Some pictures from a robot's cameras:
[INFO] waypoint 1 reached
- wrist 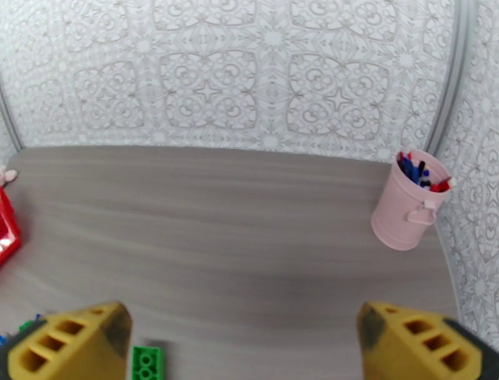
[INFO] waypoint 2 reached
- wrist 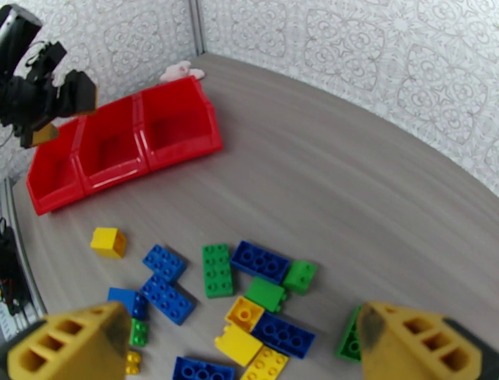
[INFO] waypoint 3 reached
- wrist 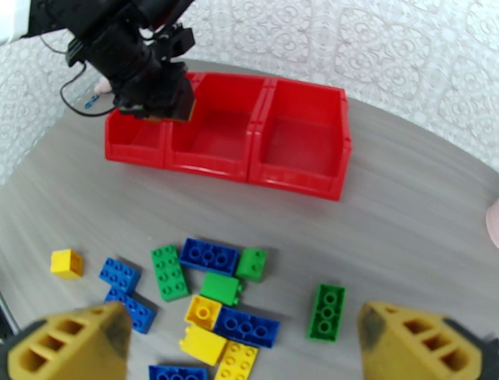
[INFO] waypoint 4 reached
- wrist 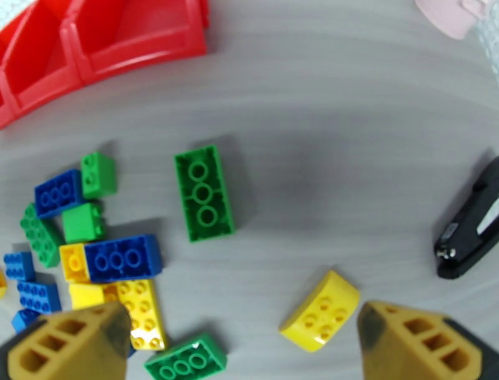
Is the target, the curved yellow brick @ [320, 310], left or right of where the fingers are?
right
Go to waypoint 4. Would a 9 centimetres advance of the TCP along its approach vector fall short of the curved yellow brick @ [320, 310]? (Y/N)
N
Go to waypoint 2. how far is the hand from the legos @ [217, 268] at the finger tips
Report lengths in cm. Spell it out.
twenty-one centimetres
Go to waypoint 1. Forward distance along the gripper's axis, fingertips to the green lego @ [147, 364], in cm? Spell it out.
four centimetres
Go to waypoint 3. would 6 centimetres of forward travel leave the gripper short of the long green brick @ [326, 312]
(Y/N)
Y
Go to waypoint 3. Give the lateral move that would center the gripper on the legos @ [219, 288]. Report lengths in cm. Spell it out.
left by three centimetres
